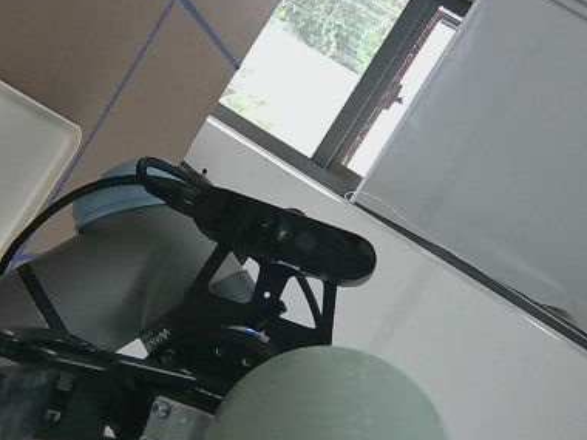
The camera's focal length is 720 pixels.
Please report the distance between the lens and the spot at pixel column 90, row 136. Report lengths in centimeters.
In camera coordinates, the spot at pixel column 90, row 136 has a depth of 92.0 cm.
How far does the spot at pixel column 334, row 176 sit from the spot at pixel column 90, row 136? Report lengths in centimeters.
The spot at pixel column 334, row 176 lies at a distance from the spot at pixel column 90, row 136 of about 179.0 cm.
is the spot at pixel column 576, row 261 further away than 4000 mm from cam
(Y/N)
N.
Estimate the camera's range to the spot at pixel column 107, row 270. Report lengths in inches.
The distance between the lens and the spot at pixel column 107, row 270 is 16.9 in.
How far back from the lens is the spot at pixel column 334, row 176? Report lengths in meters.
Looking through the camera, the spot at pixel column 334, row 176 is about 2.661 m away.
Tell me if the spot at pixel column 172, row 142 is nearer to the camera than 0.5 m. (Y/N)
N.
